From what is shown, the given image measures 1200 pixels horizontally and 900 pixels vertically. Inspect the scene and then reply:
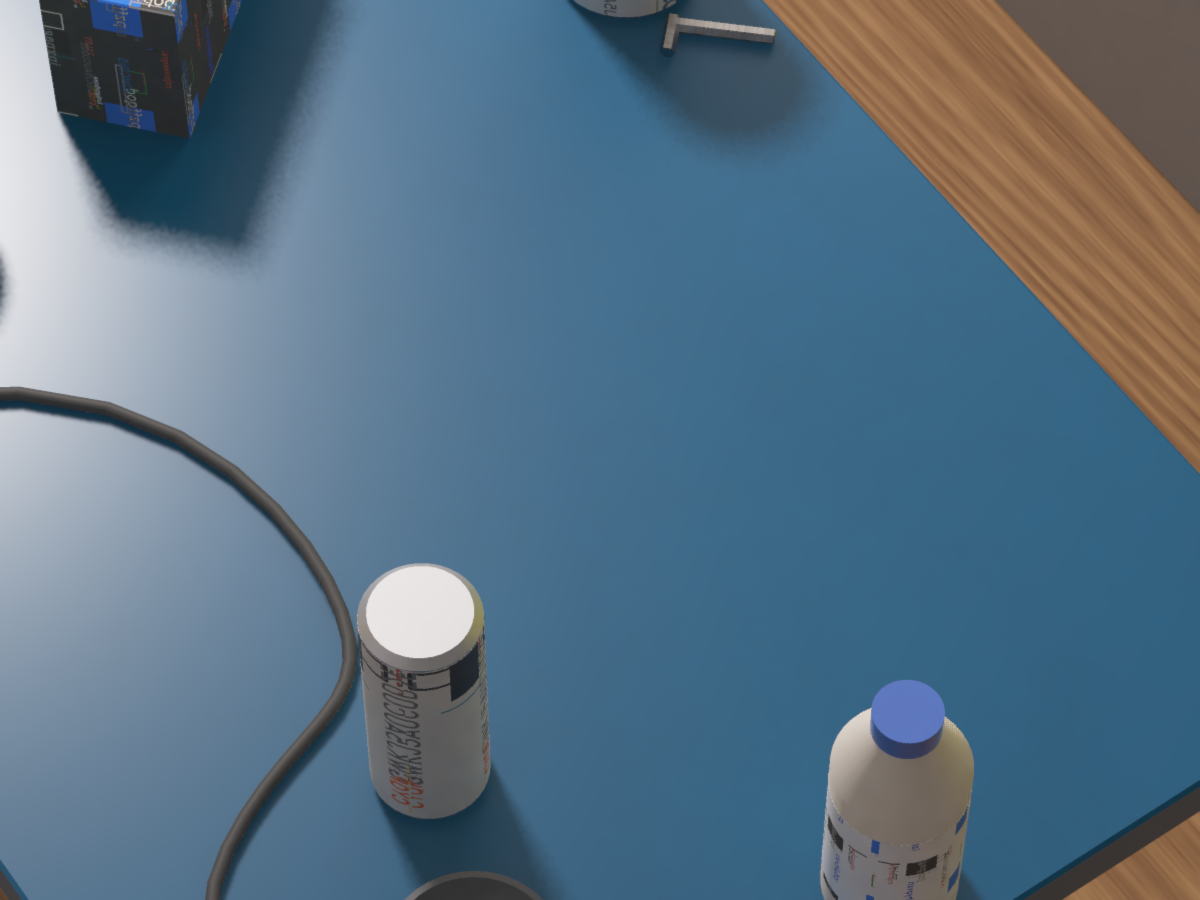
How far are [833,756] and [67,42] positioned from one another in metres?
0.546

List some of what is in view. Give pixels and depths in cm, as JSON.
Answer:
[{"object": "can", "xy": [425, 690], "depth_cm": 186.2}, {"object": "bottle", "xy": [897, 801], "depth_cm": 183.6}]

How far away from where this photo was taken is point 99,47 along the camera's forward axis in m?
2.124

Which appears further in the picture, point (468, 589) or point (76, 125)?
point (76, 125)

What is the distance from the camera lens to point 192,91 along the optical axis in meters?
2.153

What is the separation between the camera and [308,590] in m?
2.024

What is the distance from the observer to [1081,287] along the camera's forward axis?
10.328 ft

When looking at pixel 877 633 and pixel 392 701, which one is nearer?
pixel 392 701

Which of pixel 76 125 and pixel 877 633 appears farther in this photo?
pixel 76 125

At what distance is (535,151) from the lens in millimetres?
2164

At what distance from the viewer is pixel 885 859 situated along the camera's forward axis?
1.865m

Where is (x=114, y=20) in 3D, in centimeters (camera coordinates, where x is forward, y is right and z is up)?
(210.4, -22.9, 20.2)

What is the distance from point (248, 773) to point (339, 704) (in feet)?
0.168

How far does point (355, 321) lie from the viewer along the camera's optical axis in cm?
210.7

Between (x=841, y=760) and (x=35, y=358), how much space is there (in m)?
0.472

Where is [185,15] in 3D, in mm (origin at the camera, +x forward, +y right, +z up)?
(2110, -196, 205)

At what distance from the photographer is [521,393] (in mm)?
2085

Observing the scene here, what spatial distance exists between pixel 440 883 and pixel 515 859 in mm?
45
